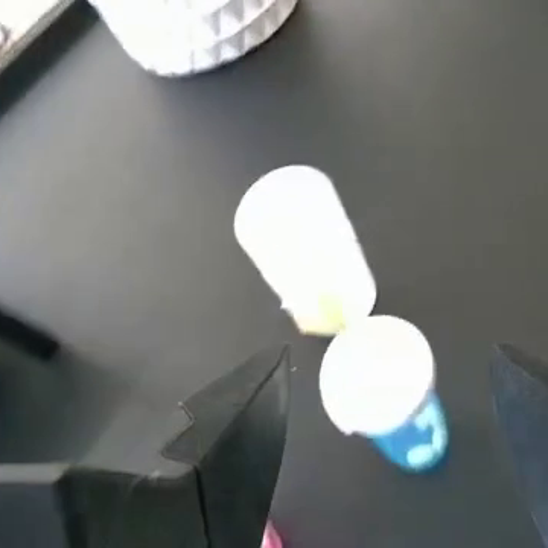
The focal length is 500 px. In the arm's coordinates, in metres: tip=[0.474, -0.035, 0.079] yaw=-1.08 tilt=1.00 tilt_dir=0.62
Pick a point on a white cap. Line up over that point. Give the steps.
White cap: at (385, 387)
Where the gripper would land: (396, 379)
Error right in the image ≈ -0.003 m
Error up in the image ≈ -0.001 m
Image right, in the arm's axes = (cos(yaw), sin(yaw)) = (cos(-1.08), sin(-1.08)) = (0.471, -0.882)
Image up, in the arm's axes = (-sin(yaw), cos(yaw)) = (0.882, 0.471)
Move = error right · image right + error up · image up = -0.003 · (0.471, -0.882) + (-0.001) · (0.882, 0.471) = (-0.002, 0.002) m
Target = tip + move = (0.474, -0.035) + (-0.002, 0.002) = (0.472, -0.033) m
Length of the move = √((-0.002)² + 0.002²) = 0.003 m
Lined up before the move (within 0.02 m)? 0.003 < 0.02, so yes
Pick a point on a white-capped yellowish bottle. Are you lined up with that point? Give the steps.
White-capped yellowish bottle: at (305, 248)
Where the gripper would land: (396, 379)
Error right in the image ≈ -0.024 m
Error up in the image ≈ 0.046 m
Image right, in the arm's axes = (cos(yaw), sin(yaw)) = (cos(-1.08), sin(-1.08)) = (0.471, -0.882)
Image up, in the arm's axes = (-sin(yaw), cos(yaw)) = (0.882, 0.471)
Move = error right · image right + error up · image up = -0.024 · (0.471, -0.882) + 0.046 · (0.882, 0.471) = (0.029, 0.043) m
Target = tip + move = (0.474, -0.035) + (0.029, 0.043) = (0.503, 0.008) m
Length of the move = √(0.029² + 0.043²) = 0.052 m
Lined up (within 0.02 m)? 0.052 ≥ 0.02, so no
